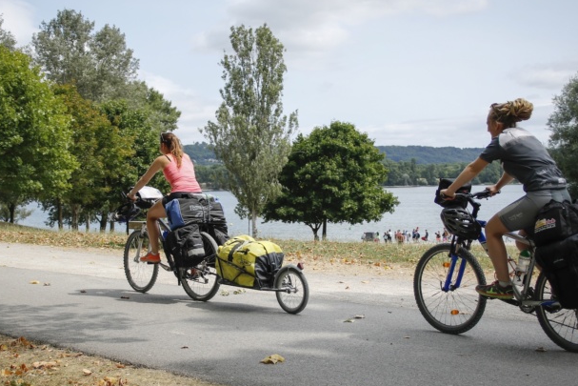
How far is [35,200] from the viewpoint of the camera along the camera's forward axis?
184 ft

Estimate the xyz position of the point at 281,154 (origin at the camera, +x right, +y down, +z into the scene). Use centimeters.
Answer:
(-49, -238, 4081)

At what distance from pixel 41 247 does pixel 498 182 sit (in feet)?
43.7

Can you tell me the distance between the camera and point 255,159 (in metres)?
40.6

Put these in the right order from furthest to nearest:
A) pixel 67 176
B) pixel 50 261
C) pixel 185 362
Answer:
pixel 67 176 > pixel 50 261 > pixel 185 362

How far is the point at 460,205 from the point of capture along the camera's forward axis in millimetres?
6286

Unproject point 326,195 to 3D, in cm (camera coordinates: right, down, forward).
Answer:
(295, 24, 5231)

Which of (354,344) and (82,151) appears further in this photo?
(82,151)

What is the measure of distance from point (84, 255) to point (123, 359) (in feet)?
31.0

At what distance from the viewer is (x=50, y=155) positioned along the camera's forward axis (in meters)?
34.7

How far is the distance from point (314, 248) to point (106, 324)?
1044 centimetres

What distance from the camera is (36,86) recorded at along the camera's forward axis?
114 ft

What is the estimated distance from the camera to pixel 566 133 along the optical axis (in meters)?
40.3

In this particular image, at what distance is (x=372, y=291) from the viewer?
948 cm

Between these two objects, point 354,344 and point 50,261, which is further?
point 50,261

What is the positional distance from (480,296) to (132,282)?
4951 millimetres

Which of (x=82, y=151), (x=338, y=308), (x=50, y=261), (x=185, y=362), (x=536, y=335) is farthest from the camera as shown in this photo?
(x=82, y=151)

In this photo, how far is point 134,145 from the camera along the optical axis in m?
51.2

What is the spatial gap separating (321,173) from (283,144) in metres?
11.8

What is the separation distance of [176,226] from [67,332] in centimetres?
213

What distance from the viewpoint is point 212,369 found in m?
5.11

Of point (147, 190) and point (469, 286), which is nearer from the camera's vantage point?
point (469, 286)

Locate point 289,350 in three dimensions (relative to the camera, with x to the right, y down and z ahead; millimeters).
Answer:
(7, 1374, 5681)
